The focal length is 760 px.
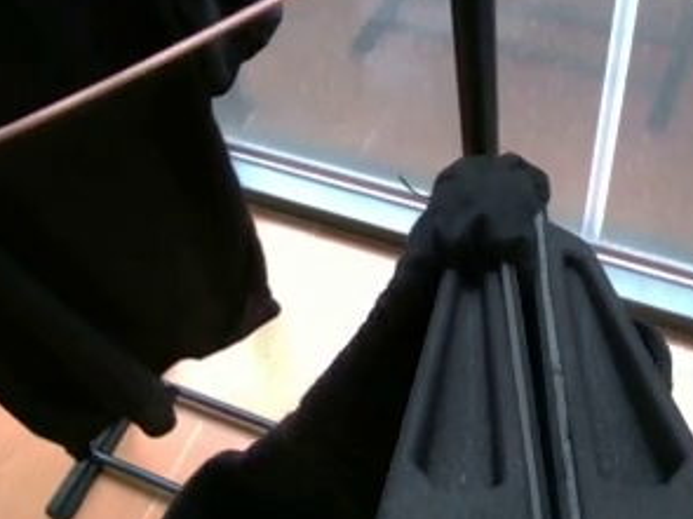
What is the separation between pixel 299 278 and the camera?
1498 mm

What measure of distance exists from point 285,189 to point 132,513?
67.2 cm

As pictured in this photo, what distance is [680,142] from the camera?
1082 mm

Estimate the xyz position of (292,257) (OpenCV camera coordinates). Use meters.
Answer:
(-0.099, -0.002, 1.526)

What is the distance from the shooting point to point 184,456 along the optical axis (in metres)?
1.386

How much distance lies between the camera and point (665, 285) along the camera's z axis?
4.247 ft

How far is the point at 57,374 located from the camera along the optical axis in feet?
2.955

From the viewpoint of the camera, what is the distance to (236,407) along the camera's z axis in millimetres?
1385

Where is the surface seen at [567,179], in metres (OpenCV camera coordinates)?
(0.384, -0.137, 1.274)

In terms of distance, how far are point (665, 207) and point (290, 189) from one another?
74.6 centimetres

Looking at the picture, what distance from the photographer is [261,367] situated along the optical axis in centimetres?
142.0

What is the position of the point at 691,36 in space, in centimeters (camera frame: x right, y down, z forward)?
(44.2, -28.7, 92.0)

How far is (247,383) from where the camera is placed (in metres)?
1.410

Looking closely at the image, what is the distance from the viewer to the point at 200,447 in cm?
138.1

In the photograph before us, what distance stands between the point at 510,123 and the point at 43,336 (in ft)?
2.512
